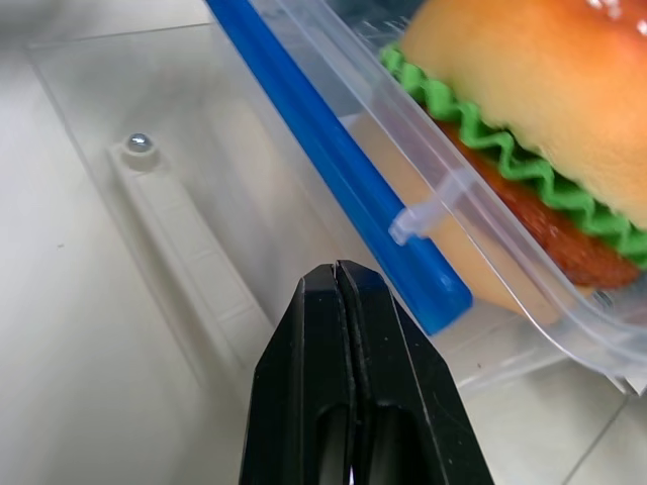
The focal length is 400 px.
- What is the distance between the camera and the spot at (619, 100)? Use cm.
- about 9.3 cm
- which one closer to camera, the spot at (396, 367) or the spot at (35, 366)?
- the spot at (396, 367)
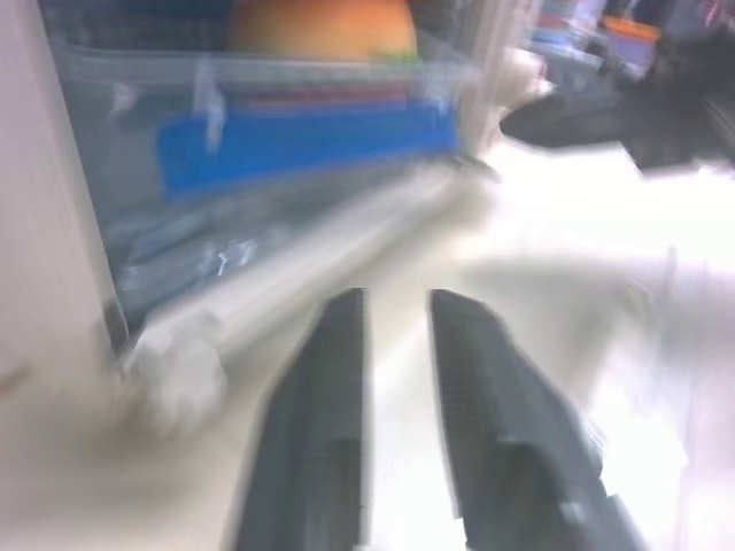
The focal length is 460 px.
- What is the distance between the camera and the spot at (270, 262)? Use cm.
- about 18.1 cm
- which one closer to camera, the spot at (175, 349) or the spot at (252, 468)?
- the spot at (252, 468)
